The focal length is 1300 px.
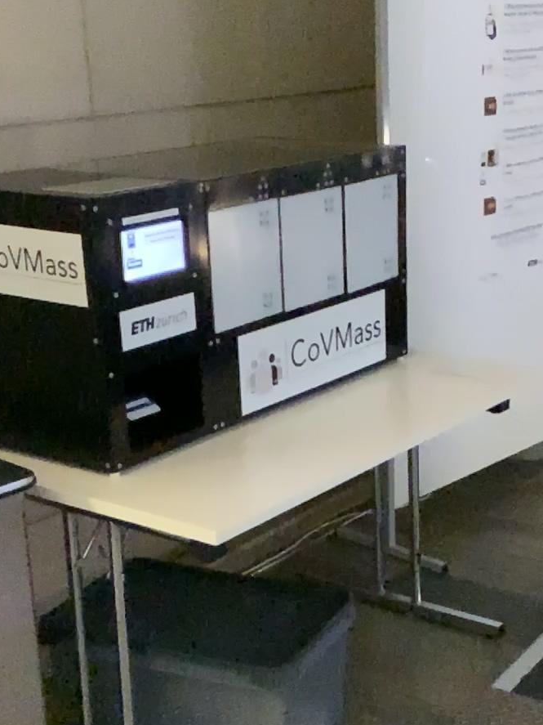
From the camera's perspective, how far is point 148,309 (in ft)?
8.16

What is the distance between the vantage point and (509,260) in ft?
13.0

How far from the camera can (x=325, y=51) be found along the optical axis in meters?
4.31

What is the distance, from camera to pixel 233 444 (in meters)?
2.65

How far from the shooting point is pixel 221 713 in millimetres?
2597

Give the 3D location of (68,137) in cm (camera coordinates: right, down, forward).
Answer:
(-51, -57, 341)

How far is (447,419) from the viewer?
2782 millimetres

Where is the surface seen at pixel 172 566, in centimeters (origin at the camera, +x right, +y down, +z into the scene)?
(-21, 44, 284)

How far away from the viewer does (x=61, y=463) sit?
2537 mm

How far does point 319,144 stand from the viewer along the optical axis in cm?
433

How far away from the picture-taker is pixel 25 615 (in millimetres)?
2381

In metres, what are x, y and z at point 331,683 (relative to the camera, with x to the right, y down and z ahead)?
(0.13, 0.69, 2.78)
